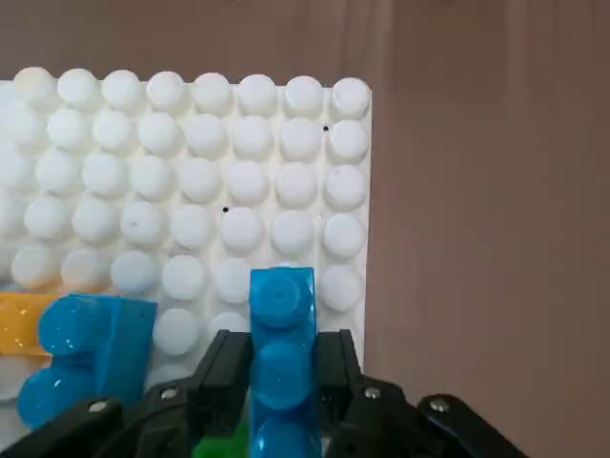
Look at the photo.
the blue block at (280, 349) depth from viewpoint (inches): 5.1
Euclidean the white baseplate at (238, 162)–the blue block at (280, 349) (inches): 5.6
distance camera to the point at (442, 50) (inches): 11.5
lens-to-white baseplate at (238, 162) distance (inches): 9.3
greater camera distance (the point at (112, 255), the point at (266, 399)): point at (112, 255)
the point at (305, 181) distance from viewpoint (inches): 9.1
